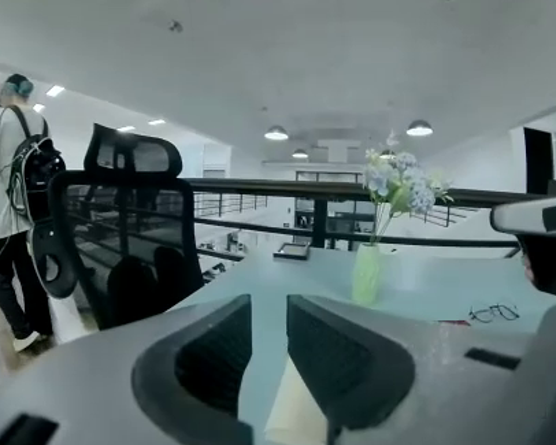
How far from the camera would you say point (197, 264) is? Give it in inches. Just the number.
30.4
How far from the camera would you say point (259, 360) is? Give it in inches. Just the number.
10.2
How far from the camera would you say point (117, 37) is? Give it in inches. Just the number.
62.4
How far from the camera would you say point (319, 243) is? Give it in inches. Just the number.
36.3
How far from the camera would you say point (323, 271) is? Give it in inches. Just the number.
23.2
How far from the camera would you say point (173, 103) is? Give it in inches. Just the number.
112.2
